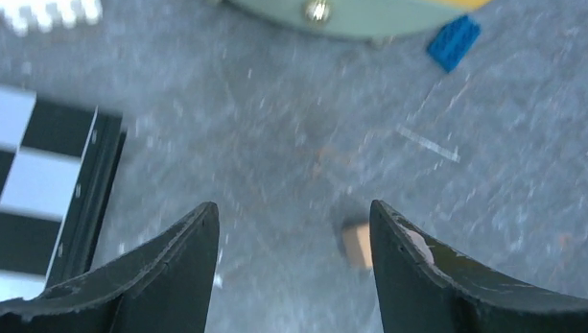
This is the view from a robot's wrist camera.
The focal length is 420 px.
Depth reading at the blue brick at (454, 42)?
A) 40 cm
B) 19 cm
A) 40 cm

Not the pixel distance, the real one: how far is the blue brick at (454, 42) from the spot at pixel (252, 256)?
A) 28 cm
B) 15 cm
A) 28 cm

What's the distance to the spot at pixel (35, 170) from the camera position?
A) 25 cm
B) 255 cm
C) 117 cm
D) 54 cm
A) 25 cm

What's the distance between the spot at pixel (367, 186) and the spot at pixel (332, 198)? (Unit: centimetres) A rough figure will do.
3 cm.

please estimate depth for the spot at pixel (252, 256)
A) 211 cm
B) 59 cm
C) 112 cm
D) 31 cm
D) 31 cm

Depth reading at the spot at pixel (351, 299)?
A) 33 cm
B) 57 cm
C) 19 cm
A) 33 cm

